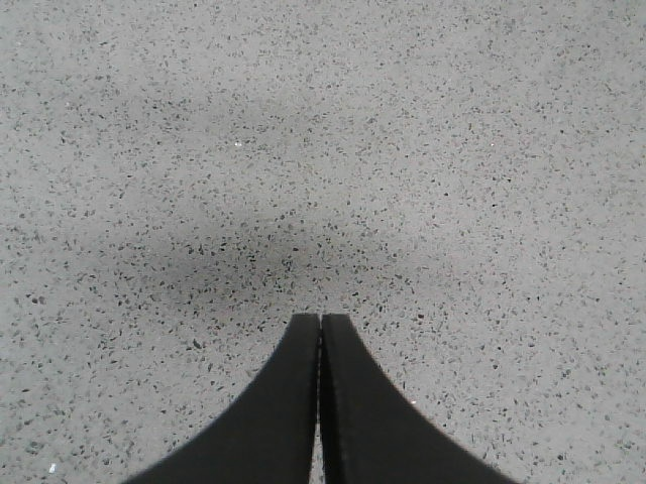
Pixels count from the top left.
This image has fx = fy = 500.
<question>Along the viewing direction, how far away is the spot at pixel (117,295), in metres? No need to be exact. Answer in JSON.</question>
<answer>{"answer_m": 0.26}</answer>
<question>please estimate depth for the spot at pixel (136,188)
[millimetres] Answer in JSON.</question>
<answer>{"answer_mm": 281}</answer>
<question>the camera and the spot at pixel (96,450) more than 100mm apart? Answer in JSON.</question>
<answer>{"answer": true}</answer>
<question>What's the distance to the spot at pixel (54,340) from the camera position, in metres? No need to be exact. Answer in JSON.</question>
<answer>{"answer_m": 0.25}</answer>
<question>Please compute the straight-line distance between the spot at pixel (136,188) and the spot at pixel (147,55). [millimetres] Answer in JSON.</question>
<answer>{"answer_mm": 90}</answer>
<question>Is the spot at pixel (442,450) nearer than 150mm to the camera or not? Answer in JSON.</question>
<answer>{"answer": true}</answer>
